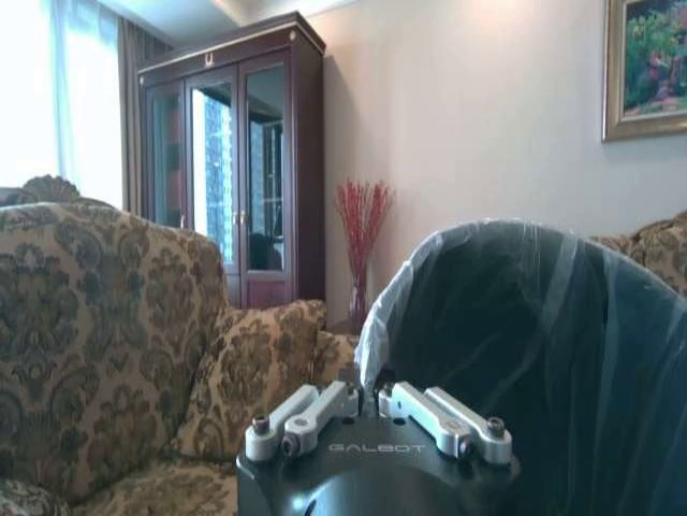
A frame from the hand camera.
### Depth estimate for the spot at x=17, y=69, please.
approximately 93.1 in

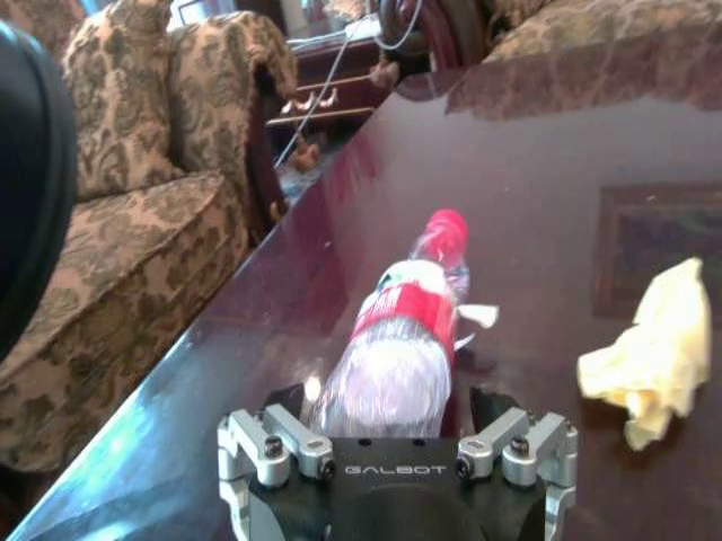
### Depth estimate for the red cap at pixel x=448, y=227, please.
approximately 10.7 in

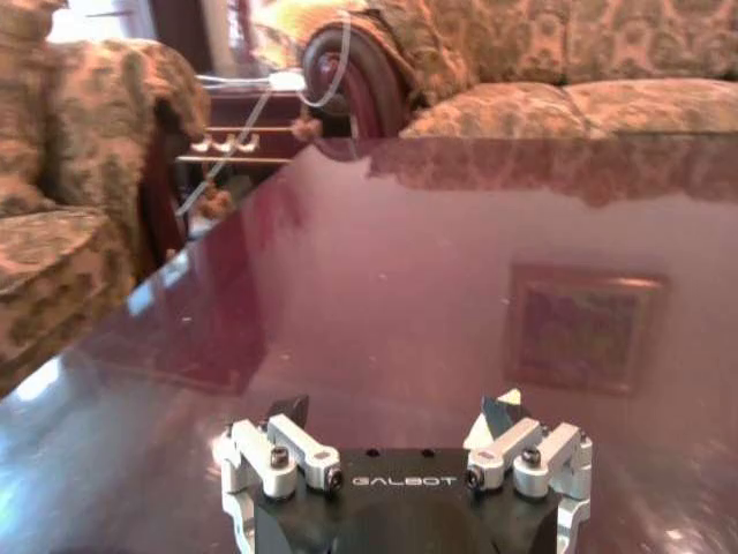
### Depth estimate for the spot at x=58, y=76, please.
approximately 32.0 in

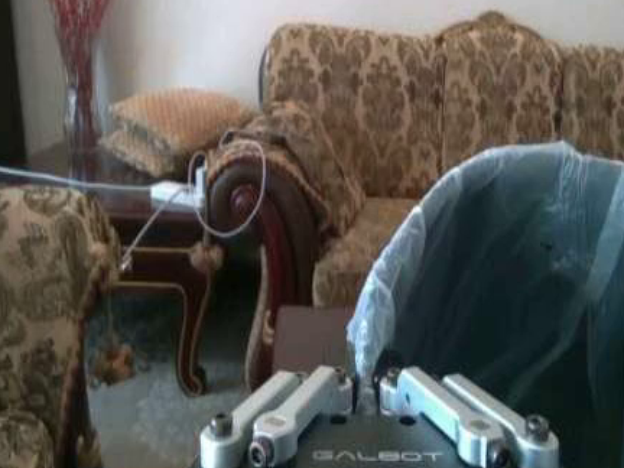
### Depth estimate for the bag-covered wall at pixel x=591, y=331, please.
approximately 9.6 in

